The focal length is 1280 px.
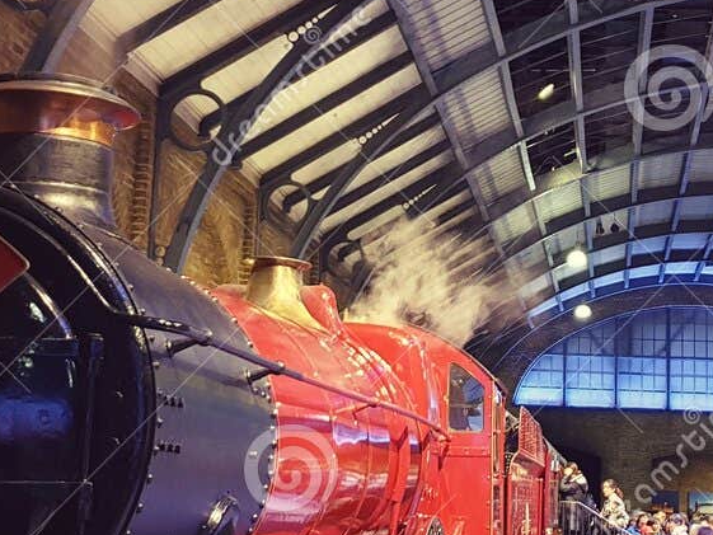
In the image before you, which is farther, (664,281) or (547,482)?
(664,281)

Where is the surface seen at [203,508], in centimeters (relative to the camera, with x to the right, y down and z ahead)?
(-41, 66, 352)

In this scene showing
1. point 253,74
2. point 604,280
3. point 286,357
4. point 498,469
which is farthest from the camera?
point 604,280

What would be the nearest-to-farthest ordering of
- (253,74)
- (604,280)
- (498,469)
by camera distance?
(498,469) → (253,74) → (604,280)

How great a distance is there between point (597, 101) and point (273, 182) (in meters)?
5.22

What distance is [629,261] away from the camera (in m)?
29.4

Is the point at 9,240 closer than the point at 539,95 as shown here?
Yes

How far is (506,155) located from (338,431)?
14601 mm

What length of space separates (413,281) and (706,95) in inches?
236

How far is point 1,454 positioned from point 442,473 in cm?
410

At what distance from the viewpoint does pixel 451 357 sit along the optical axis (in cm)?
705

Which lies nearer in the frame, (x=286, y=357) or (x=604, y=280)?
(x=286, y=357)

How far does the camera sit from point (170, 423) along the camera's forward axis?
3267mm

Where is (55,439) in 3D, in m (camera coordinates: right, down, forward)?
(-0.73, 0.42, 3.22)

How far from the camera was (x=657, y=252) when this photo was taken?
29.5 metres

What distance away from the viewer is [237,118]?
1119cm

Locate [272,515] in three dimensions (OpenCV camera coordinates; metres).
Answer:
(-0.28, 0.85, 4.41)

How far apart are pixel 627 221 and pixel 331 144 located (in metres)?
12.6

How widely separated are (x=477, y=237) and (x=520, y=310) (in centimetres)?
873

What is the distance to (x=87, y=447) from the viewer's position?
10.4 feet

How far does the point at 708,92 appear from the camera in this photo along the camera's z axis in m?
18.4

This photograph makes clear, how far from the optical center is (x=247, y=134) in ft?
37.0

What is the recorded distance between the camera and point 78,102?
160 inches
